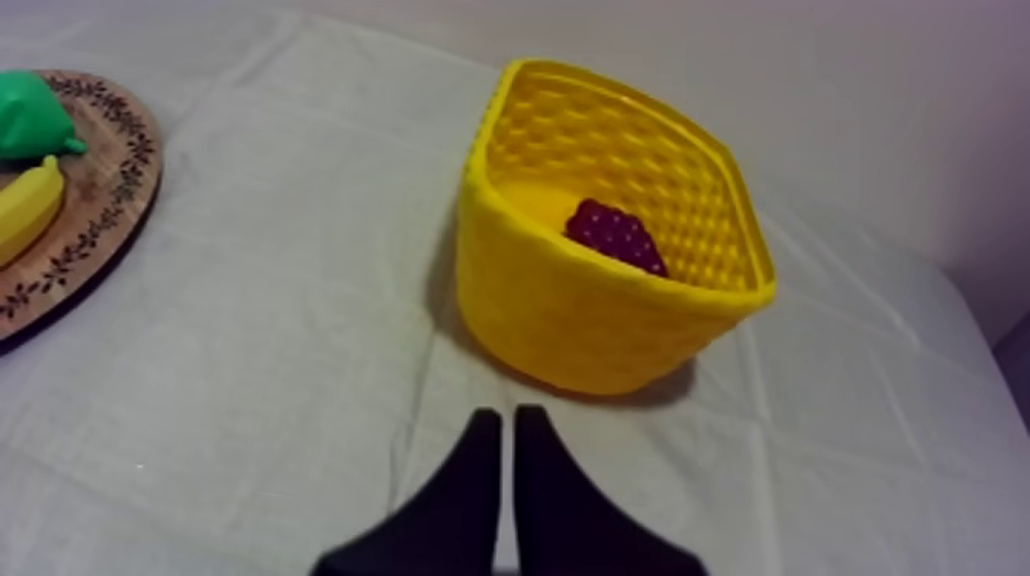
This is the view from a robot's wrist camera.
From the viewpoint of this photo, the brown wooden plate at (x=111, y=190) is 30.4 centimetres away.
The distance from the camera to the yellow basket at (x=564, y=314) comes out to 28.2 centimetres.
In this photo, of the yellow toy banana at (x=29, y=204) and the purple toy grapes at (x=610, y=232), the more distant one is the purple toy grapes.
